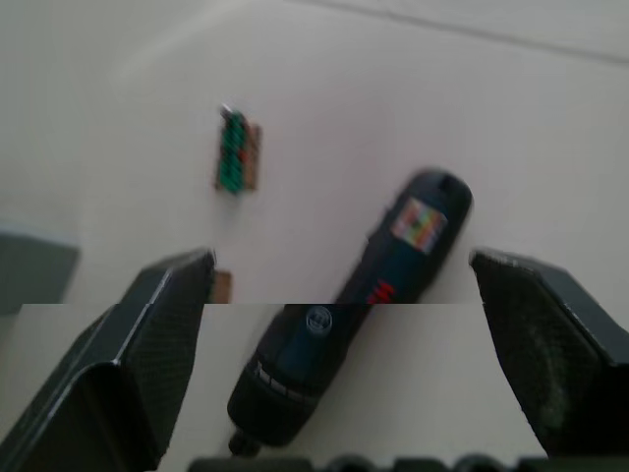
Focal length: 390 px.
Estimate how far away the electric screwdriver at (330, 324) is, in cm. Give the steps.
Real span ~ 16.2 cm
Endpoints: (237, 429), (460, 180)
Apparent span = sqrt((460 - 237)**2 + (429 - 180)**2) = 334 px
Distance from the camera = focal length * real span / apparent span = 390 * 16.2 / 334 = 18.9 cm
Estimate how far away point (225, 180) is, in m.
0.229
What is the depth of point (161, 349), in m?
0.070
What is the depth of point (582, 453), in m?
0.061
